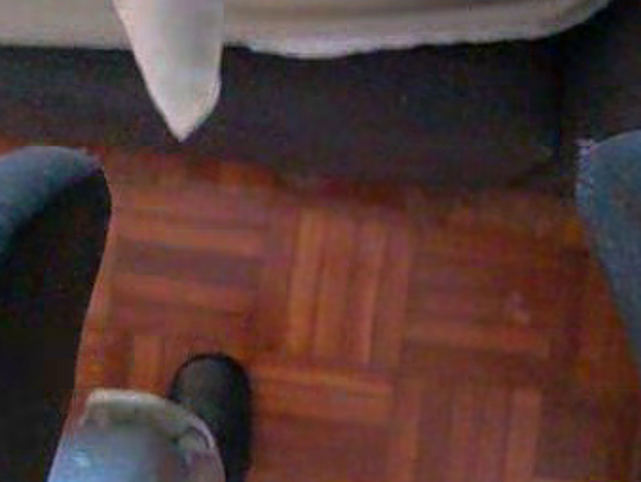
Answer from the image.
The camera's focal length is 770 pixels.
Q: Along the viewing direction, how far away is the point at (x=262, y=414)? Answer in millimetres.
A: 659
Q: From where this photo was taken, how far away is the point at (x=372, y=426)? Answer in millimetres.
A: 651
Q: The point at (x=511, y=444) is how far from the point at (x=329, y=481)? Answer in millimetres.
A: 157
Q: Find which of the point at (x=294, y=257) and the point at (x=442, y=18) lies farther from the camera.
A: point at (x=294, y=257)
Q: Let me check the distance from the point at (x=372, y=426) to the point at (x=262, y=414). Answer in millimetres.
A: 94
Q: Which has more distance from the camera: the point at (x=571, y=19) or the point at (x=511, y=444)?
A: point at (x=511, y=444)
